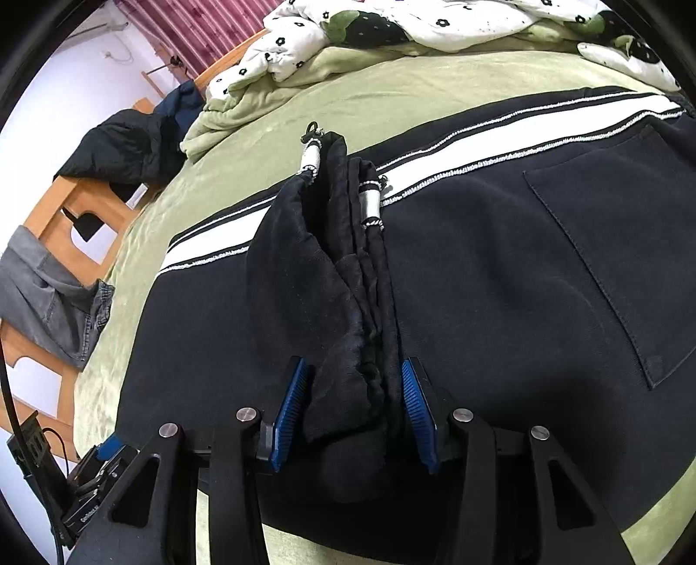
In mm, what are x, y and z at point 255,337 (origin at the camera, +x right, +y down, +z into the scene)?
(-60, 25, 155)

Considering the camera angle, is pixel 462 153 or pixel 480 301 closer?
pixel 480 301

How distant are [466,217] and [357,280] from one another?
71 millimetres

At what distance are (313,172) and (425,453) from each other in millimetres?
155

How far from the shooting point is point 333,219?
14.9cm

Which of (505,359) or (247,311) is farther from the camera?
(247,311)

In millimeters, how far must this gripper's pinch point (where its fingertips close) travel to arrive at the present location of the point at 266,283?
70

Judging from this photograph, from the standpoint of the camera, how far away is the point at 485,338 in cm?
10.6

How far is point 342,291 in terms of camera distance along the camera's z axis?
0.404 ft

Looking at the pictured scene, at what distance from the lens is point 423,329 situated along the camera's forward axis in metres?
0.12

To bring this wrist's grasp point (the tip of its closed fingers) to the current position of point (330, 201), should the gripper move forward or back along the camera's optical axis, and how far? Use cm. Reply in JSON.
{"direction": "forward", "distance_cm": 2.3}

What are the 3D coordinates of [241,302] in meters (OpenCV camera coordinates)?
(-0.077, 0.005, 0.174)

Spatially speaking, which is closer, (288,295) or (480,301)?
(480,301)

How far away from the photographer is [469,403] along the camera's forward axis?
0.322 feet

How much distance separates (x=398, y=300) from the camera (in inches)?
5.16

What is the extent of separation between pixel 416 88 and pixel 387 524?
441 millimetres

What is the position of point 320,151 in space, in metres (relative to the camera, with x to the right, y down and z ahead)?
(-0.022, -0.096, 0.159)

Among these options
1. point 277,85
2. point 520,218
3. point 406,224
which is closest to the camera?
point 520,218

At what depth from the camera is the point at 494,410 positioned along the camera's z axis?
0.303 feet

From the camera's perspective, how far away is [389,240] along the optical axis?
15.0 centimetres

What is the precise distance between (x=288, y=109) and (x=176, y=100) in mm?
645

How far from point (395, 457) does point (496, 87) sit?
38.8cm

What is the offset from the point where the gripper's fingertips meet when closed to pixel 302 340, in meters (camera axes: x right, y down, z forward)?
(-0.027, -0.013, 0.007)

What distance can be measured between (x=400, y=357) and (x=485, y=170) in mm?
132

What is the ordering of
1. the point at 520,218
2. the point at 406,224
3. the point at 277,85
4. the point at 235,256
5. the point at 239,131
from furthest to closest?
the point at 239,131 → the point at 277,85 → the point at 235,256 → the point at 406,224 → the point at 520,218

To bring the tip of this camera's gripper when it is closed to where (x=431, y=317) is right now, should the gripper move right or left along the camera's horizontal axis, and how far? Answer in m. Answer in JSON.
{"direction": "right", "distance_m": 0.035}

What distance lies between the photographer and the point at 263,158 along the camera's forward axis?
35.0 centimetres
